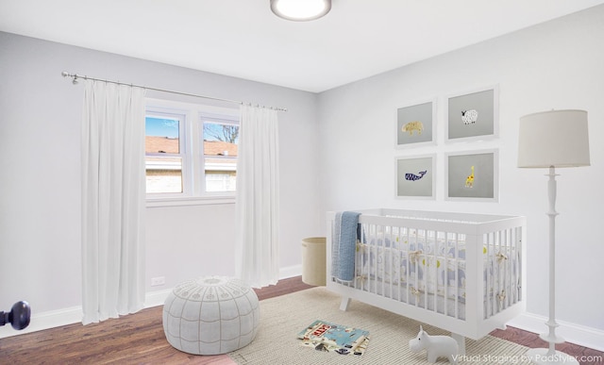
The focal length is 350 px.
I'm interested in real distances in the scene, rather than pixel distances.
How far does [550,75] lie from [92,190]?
11.5 feet

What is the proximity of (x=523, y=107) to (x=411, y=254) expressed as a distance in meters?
1.40

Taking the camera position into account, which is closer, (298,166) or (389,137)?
(389,137)

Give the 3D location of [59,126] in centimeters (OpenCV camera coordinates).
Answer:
(-194, -45, 281)

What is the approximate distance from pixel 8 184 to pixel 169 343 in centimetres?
169

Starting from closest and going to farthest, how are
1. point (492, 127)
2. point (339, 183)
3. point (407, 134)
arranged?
1. point (492, 127)
2. point (407, 134)
3. point (339, 183)

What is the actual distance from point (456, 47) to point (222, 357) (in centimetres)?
298

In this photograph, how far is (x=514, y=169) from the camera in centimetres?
267

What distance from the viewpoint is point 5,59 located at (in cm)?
260

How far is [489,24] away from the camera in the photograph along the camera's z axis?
2.52m

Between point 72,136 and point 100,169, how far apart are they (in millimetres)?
404

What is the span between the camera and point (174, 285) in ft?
11.1

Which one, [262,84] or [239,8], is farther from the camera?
[262,84]

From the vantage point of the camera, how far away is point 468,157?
9.62 feet

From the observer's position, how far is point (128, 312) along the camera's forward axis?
2920mm

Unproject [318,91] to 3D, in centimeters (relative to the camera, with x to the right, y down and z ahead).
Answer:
(20, -113, 434)

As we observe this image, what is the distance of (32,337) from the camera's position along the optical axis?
8.41 feet

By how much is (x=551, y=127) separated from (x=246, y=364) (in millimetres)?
2241

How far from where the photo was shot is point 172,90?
10.9ft

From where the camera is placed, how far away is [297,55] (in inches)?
122

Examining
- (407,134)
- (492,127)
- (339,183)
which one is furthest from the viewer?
(339,183)

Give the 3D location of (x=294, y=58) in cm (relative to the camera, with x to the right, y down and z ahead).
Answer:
(-6, -112, 316)
